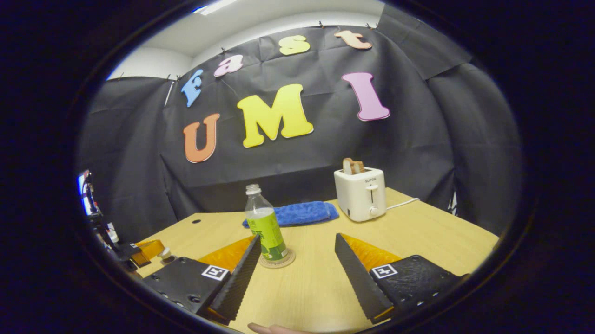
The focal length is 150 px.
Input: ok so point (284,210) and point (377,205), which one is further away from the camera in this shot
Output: Point (284,210)
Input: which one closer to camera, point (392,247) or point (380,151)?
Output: Point (392,247)
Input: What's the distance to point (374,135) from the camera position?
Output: Roughly 58.1cm
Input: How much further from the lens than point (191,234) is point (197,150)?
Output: Roughly 32.6cm
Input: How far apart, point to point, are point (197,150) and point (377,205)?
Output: Roughly 99.0cm
